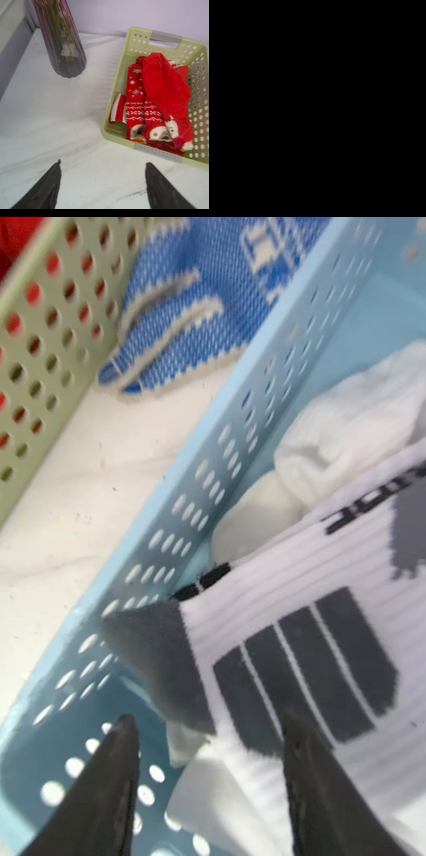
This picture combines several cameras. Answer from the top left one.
(1) How far is the fingertip position from the red socks at pixel column 157, row 101 (millimeters)? Number only.
Solution: 206
(2) How far away from the fingertips is the green basket at pixel column 200, row 111 (millimeters)? Number only.
Solution: 274
